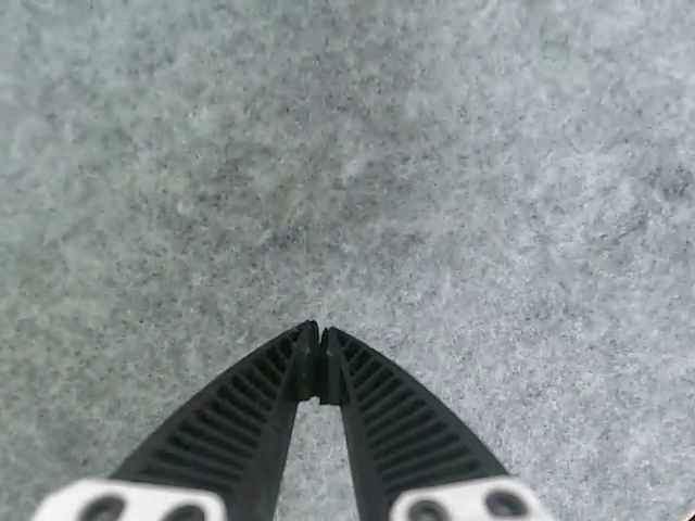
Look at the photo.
Q1. what is distance between the spot at pixel (332, 305) and the spot at pixel (409, 156)
Use inches. Answer in a sentence.
A1. The 3D distance between the spot at pixel (332, 305) and the spot at pixel (409, 156) comes to 2.1 inches.

Q2. What's the distance from my viewpoint to the spot at pixel (340, 283)? Use inches. Answer in a sentence.
A2. Measured from the camera, the spot at pixel (340, 283) is 6.2 inches away.

Q3. Depth of the spot at pixel (526, 358) from the viewer? Use inches. Answer in a sentence.
A3. The distance between the lens and the spot at pixel (526, 358) is 6.6 inches.

Q4. Work out which of the spot at pixel (185, 224) and the spot at pixel (325, 401) is closer to the camera. Answer in a sentence.
A4. Between the spot at pixel (185, 224) and the spot at pixel (325, 401), the one closer to the camera is the spot at pixel (325, 401).

Q5. The spot at pixel (526, 358) to the spot at pixel (185, 224), how far? Use inches. Answer in a sentence.
A5. The actual distance between the spot at pixel (526, 358) and the spot at pixel (185, 224) is close to 4.7 inches.

